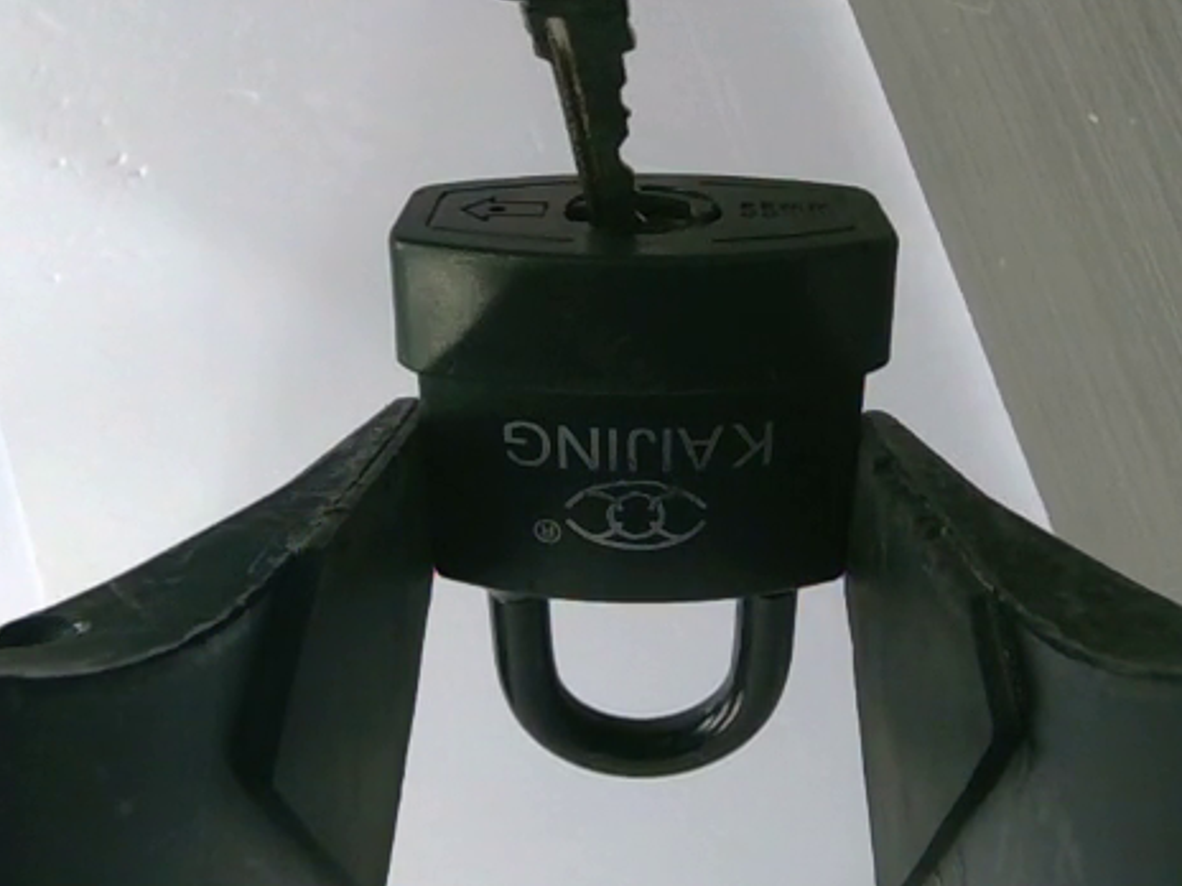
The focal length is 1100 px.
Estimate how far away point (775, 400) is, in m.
0.12
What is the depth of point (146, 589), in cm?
8.5
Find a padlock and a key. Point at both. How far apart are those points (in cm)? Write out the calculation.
Padlock: pixel (643, 362), depth ≈ 11.9 cm
Key: pixel (582, 24), depth ≈ 11.1 cm
Gap in the image plane ≈ 3.5 cm
Depth gap = 11.9 - 11.1 = 0.8 cm
Distance = √(gap in the image plane² + depth gap²) = √(3.5² + 0.8²) = 3.6 cm
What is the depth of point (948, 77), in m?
0.60
